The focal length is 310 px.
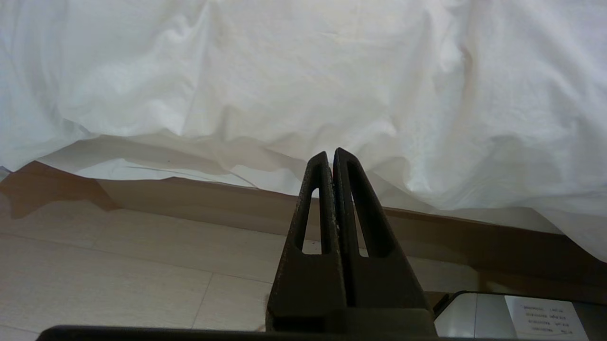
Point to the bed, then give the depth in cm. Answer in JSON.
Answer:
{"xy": [266, 201], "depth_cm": 68.2}

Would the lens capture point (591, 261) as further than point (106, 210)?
No

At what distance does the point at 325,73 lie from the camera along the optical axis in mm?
324

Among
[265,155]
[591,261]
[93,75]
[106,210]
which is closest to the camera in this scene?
[93,75]

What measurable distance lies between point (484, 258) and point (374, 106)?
582mm

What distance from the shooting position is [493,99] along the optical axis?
0.987 ft

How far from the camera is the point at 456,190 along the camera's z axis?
1.127 feet

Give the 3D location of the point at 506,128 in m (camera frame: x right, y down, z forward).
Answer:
(0.195, -0.044, 0.298)

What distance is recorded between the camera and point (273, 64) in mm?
325

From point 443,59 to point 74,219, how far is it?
37.87 inches

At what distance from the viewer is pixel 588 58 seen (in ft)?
0.931

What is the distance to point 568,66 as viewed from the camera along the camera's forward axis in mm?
286

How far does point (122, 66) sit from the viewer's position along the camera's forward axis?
34.3 centimetres

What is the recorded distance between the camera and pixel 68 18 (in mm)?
332

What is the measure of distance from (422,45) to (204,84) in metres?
0.241

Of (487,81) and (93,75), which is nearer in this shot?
(487,81)

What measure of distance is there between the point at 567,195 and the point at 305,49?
0.310 meters

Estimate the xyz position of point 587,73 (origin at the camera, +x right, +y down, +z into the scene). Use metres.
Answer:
(0.259, -0.093, 0.281)
